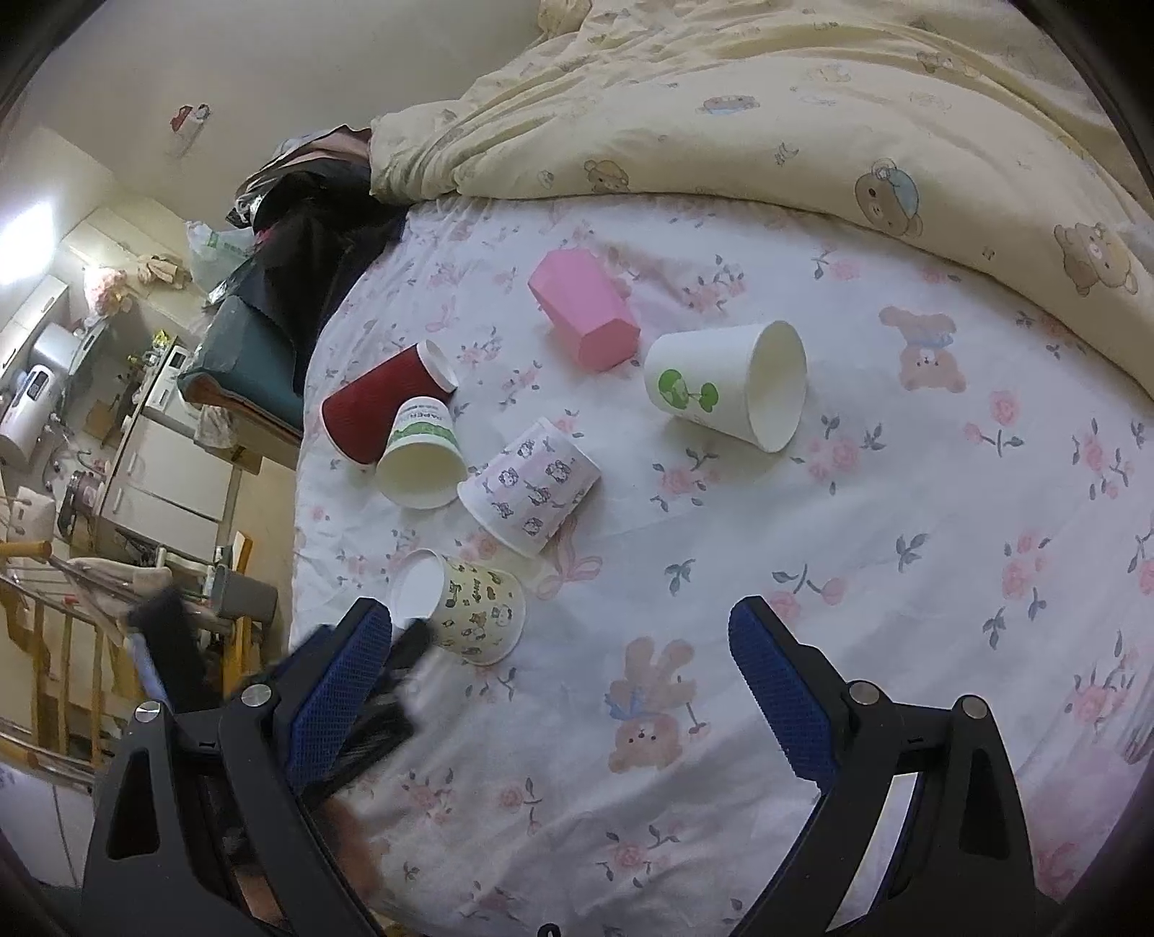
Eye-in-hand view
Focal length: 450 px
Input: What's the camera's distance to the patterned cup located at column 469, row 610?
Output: ~25.0 centimeters
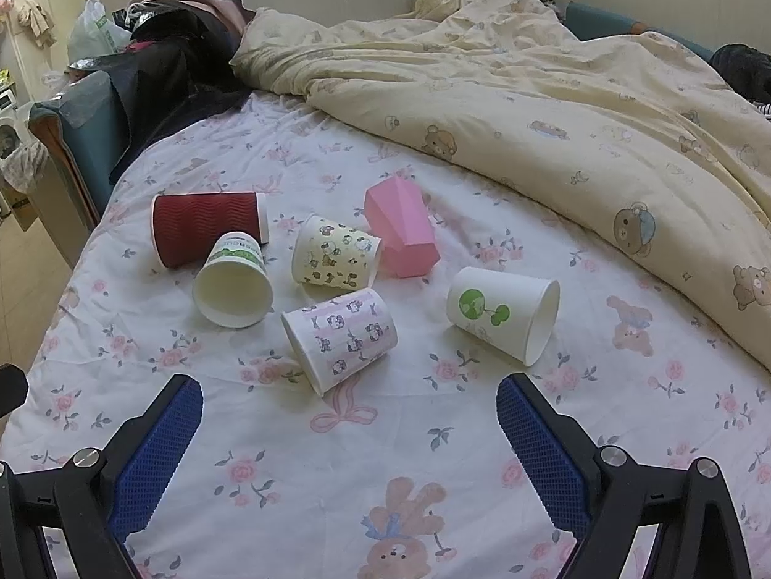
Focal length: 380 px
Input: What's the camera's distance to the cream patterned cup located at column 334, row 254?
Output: ~33.3 centimeters
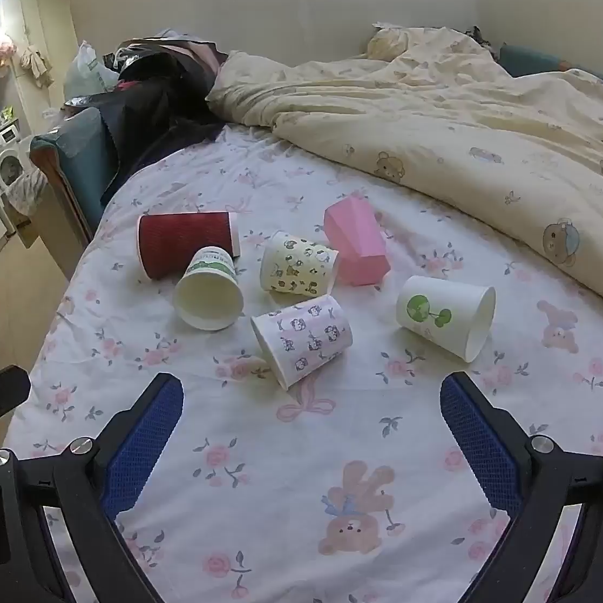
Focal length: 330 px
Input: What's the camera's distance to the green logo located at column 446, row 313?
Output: ~26.1 centimeters
